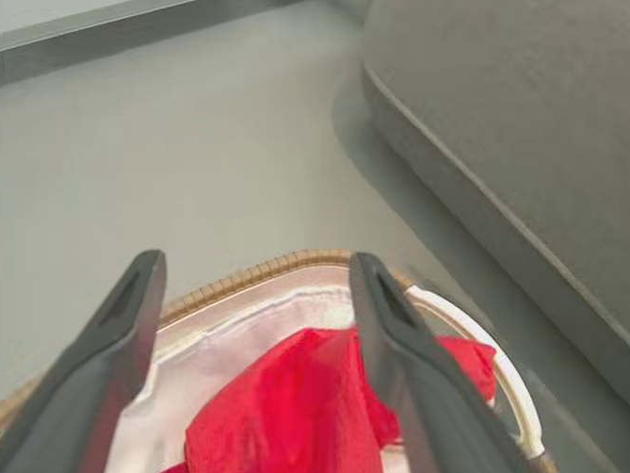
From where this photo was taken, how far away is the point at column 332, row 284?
Maybe 31.6 cm.
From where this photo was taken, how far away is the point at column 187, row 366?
Maybe 29.7 cm.
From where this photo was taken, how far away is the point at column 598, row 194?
Maybe 34.5 cm.
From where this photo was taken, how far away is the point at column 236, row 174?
Maybe 50.7 cm.
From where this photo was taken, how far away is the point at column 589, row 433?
Maybe 45.1 cm.
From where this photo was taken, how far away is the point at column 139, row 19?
Maybe 60.4 cm.
